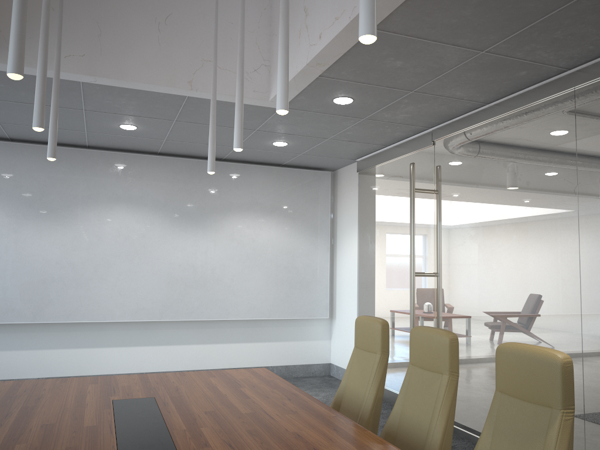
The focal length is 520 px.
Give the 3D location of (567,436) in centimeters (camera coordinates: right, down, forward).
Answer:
(118, 93, 229)

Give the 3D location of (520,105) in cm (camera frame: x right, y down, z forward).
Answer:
(211, -115, 498)

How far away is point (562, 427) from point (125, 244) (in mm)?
6488

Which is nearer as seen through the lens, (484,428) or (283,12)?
(484,428)

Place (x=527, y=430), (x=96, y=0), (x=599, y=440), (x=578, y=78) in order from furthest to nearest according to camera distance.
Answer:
(x=96, y=0) → (x=578, y=78) → (x=599, y=440) → (x=527, y=430)

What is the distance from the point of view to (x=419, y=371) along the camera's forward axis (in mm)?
3320

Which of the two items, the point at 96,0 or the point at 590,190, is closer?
the point at 590,190

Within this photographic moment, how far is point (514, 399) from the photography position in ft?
8.42

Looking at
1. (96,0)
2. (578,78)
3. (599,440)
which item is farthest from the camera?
(96,0)

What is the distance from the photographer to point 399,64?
439cm

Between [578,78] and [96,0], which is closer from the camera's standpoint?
[578,78]

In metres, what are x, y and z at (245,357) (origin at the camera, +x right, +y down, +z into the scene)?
(-0.87, 2.11, 8.31)

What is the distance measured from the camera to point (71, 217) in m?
7.36

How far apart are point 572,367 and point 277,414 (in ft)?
5.33

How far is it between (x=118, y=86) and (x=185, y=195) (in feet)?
10.1

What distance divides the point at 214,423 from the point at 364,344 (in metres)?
1.51

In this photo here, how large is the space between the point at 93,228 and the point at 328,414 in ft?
17.9

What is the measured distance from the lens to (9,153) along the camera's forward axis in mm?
7134

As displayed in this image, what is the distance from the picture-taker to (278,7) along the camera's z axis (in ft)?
17.1

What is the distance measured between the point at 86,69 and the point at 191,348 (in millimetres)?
4669

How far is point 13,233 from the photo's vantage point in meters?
7.08

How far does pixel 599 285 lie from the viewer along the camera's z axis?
4134mm

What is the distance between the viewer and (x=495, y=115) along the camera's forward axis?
5.29 m
